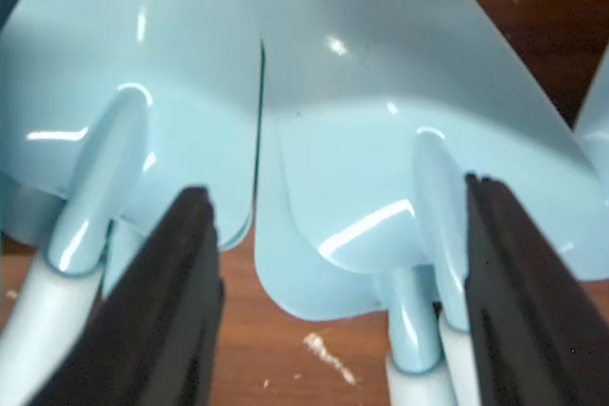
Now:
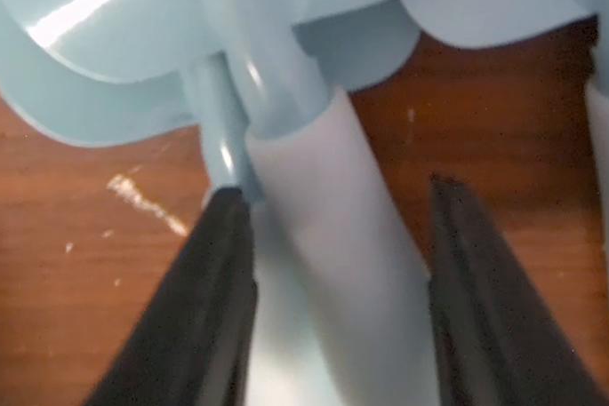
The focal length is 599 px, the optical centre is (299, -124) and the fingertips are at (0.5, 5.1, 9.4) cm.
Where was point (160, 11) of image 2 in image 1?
[392, 237]
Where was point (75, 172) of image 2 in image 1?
[282, 327]
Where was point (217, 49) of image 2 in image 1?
[424, 262]
